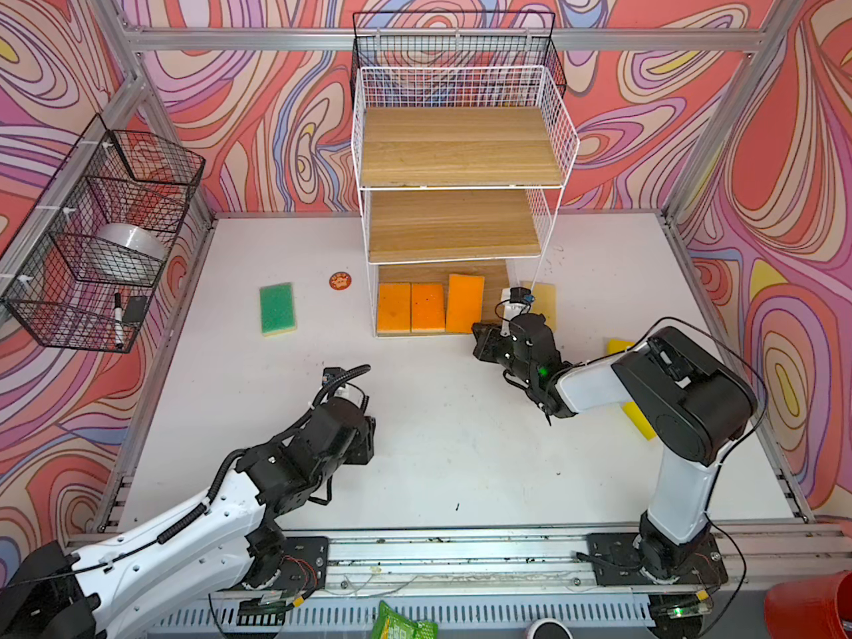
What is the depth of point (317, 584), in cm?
71.9
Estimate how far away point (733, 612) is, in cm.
69.0
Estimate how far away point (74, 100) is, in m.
0.800
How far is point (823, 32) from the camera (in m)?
0.821
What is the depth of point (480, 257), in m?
0.830
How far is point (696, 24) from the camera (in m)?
0.934
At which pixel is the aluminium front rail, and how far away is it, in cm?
(422, 564), 75.8 cm
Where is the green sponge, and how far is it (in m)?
(278, 314), 1.022 m
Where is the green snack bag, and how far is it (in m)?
(387, 624), 0.681 m
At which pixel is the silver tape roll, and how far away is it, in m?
(130, 243), 0.744 m
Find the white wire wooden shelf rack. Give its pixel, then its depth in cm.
(463, 172), 71.7 cm
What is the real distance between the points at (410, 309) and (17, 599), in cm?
70.4
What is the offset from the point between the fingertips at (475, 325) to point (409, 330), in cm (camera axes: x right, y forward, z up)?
-13.4, 1.4, -1.3
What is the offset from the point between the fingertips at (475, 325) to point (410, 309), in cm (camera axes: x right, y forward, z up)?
-13.2, 3.5, 2.7
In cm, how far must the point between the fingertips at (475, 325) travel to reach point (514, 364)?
16.4
